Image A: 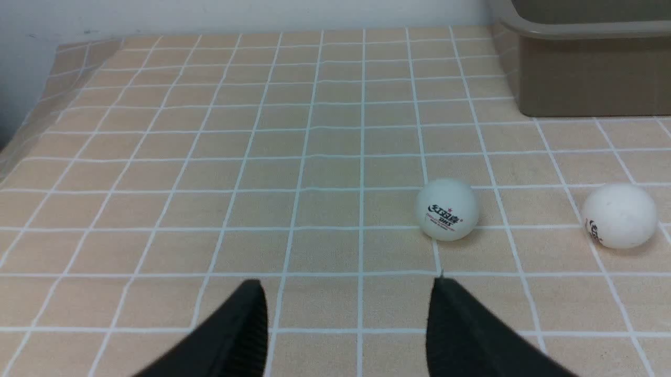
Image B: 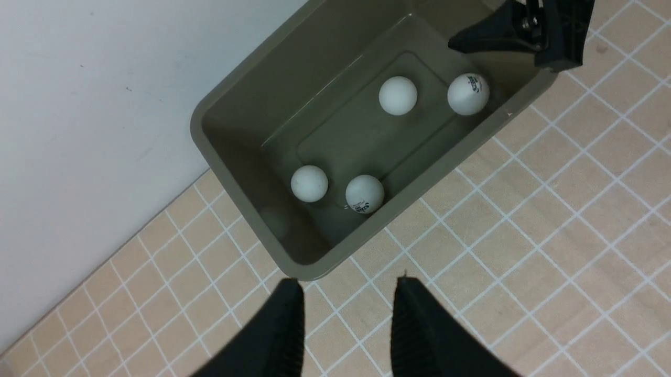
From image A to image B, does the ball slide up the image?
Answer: Yes
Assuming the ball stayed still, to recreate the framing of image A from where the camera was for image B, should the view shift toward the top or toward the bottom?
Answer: Toward the top
